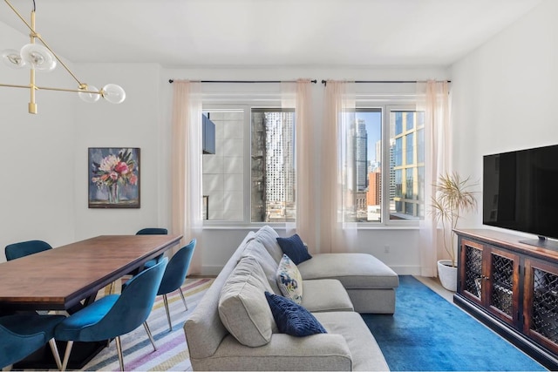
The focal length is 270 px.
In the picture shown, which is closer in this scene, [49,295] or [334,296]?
[49,295]

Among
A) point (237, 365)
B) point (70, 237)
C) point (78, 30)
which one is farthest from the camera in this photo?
point (70, 237)

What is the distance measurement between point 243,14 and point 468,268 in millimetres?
3429

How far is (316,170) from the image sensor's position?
3855mm

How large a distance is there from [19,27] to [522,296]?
5397 millimetres

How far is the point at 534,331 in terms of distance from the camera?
2061 millimetres

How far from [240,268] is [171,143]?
2.70 m

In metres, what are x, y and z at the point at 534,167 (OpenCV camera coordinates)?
(2.12, -0.15, 2.27)

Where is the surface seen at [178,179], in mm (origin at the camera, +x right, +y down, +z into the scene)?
(-1383, -84, 3758)

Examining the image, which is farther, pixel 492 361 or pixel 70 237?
pixel 70 237

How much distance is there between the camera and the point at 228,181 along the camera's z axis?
408 cm

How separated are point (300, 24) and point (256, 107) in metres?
1.41

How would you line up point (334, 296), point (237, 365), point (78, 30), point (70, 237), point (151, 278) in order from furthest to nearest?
point (70, 237) > point (78, 30) > point (334, 296) > point (151, 278) > point (237, 365)

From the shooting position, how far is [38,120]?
10.6ft

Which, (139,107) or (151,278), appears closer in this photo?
(151,278)

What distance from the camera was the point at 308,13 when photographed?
2631 millimetres

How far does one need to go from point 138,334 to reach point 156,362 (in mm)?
489

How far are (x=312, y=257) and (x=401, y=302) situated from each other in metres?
1.06

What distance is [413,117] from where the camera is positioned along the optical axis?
3.97 m

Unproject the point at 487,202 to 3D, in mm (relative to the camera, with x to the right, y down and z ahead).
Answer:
(2115, 168, 2771)

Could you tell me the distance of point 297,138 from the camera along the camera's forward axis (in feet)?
12.4

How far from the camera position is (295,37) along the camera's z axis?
307cm

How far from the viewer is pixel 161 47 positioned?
3.32 meters
